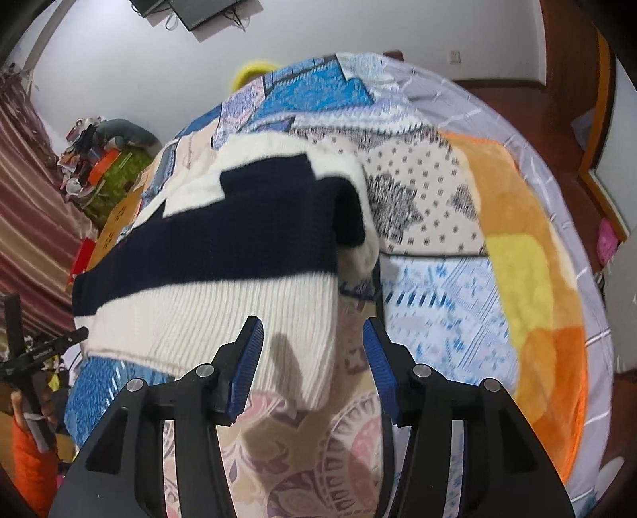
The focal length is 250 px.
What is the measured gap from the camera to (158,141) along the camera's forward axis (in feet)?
4.634

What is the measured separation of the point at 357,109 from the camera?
372 mm

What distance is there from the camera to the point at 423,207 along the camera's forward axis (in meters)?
0.248

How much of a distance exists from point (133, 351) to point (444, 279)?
26.9 centimetres

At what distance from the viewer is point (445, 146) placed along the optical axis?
0.886 feet

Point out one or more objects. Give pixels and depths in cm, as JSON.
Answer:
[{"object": "sweater", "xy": [239, 247], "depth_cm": 15.9}]

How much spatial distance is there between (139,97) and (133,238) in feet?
5.665

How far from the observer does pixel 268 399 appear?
4.84 inches

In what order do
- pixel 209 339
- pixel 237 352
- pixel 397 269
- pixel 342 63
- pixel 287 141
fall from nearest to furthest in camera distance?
pixel 237 352 < pixel 209 339 < pixel 397 269 < pixel 287 141 < pixel 342 63

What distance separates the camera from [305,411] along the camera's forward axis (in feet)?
0.393

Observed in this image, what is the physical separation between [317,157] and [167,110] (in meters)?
1.659

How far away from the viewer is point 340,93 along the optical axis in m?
0.430

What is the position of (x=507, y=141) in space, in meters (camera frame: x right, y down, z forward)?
(0.319, -0.200, 0.268)

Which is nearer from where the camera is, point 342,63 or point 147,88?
point 342,63

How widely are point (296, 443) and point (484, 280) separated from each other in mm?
211

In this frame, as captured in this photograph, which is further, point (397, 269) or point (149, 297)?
point (397, 269)

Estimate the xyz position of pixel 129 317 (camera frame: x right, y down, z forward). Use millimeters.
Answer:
(-165, 48, 174)

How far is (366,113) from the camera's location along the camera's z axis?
14.13 inches
